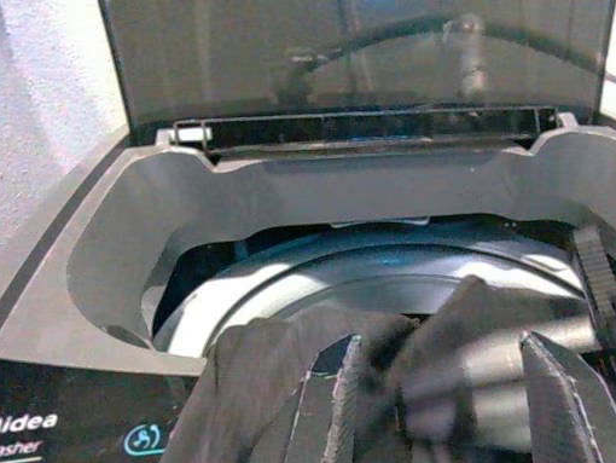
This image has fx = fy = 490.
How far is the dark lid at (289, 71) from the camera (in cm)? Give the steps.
True span ≈ 40.9 cm
Edge pixels: (117, 71), (603, 71)
Span in pixels = 603 − 117 = 486 px
Distance = focal length × true span ÷ span in pixels = 490 × 40.9 ÷ 486 = 41.2 cm
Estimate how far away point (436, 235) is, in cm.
51.1
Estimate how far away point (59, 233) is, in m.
0.272
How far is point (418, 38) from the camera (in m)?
0.413
